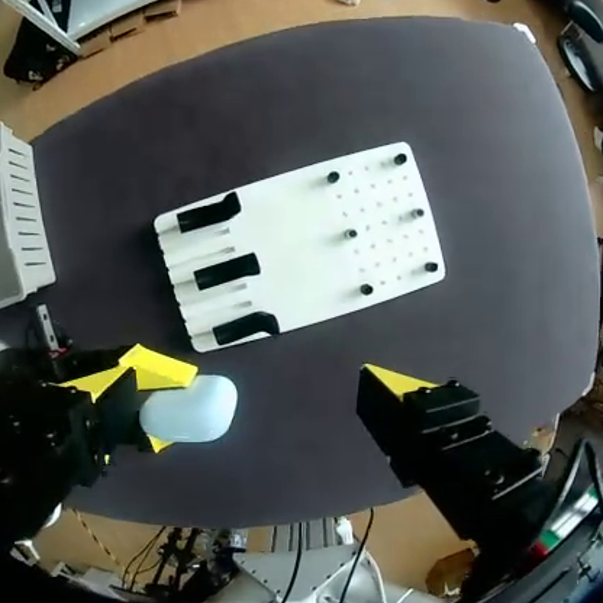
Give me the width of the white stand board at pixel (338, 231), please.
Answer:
About 15.7 cm
